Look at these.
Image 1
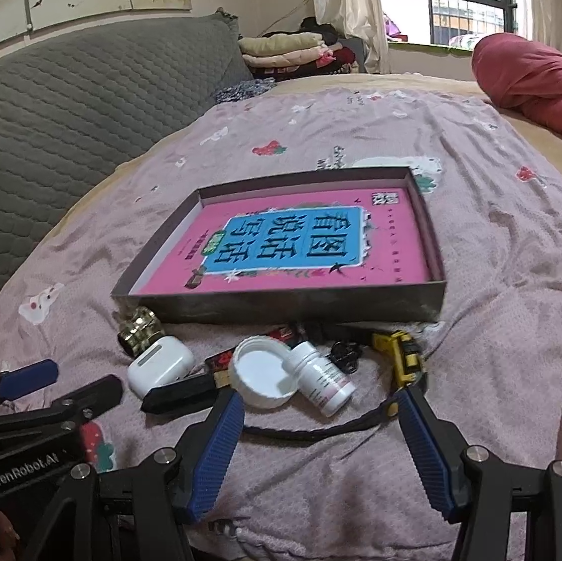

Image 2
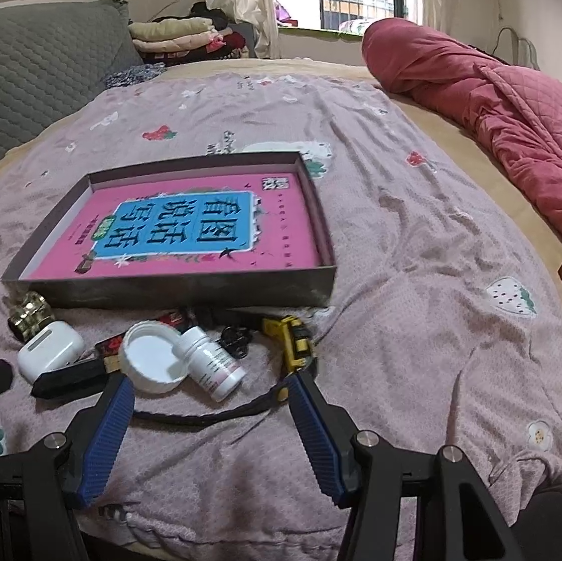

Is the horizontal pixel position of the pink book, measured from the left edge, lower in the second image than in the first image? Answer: Yes.
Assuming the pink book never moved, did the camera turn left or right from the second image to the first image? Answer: Left.
